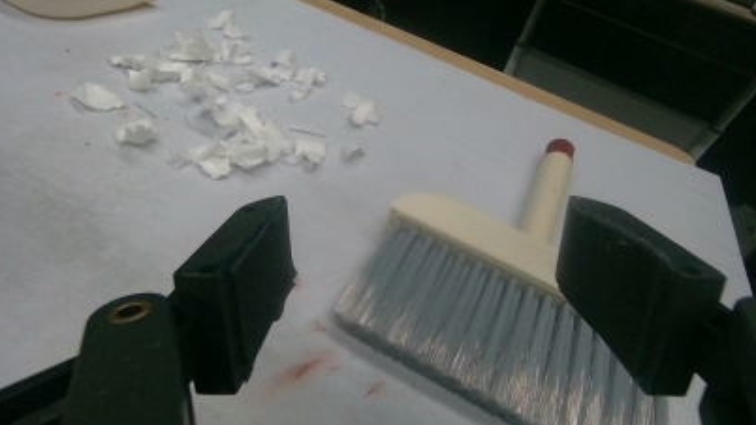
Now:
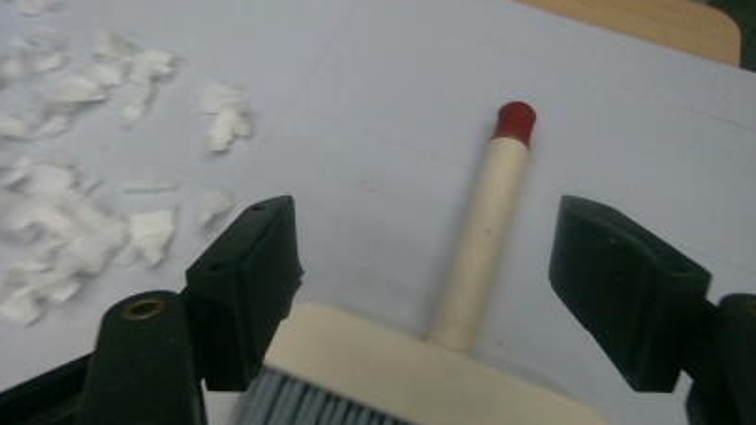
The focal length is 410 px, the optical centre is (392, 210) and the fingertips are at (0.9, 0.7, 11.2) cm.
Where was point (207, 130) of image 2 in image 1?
[348, 114]
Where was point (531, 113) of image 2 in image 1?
[571, 146]
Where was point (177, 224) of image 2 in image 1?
[327, 153]
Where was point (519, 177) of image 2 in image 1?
[568, 173]
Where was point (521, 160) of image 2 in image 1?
[569, 165]
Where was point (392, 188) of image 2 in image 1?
[476, 171]
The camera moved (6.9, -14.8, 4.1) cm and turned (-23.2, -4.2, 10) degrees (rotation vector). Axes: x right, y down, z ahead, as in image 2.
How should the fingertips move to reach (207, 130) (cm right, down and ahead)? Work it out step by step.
Match in image 1: (348, 114)
Lens distortion: small
With the camera's turn undone = (348, 114) rotated by (23.2, 4.2, -10) degrees = (337, -80)
Shift in y = -80 - 130 = -210 px
Pixels from centre = -80 - 210 = -290 px
Depth = (focal length · move down - pixels from centre · move ahead) / shift = (410 · (-14.8) - (-290) · 4.1) / (-210) = (-6068 - (-1189)) / (-210) = -4879 / (-210) = 23.2 cm
Right of the camera = (x - centre x) · depth / focal length = (207 - 392) · 23.2 / 410 = -10.5 cm
Down from the camera = (y - centre y) · depth / focal length = (130 - 210) · 23.2 / 410 = -4.5 cm
From the fingertips = (right, down, depth) - fingertips = (-10.5, -4.5, 23.2) - (0.9, 0.7, 11.2) = (-11.4, -5.2, 12.0) cm
Between the fingers? no
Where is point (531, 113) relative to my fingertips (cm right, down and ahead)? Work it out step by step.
Match in image 1: (571, 146)
Lens distortion: small
With the camera's turn undone = (571, 146) rotated by (23.2, 4.2, -10) degrees = (613, -97)
Shift in y = -97 - 113 = -210 px
Pixels from centre = -97 - 210 = -307 px
Depth = (focal length · move down - pixels from centre · move ahead) / shift = (410 · (-14.8) - (-307) · 4.1) / (-210) = (-6068 - (-1258.7)) / (-210) = -4809.3 / (-210) = 22.9 cm
Right of the camera = (x - centre x) · depth / focal length = (531 - 392) · 22.9 / 410 = 7.8 cm
Down from the camera = (y - centre y) · depth / focal length = (113 - 210) · 22.9 / 410 = -5.4 cm
From the fingertips = (right, down, depth) - fingertips = (7.8, -5.4, 22.9) - (0.9, 0.7, 11.2) = (6.9, -6.1, 11.7) cm
Between the fingers? no
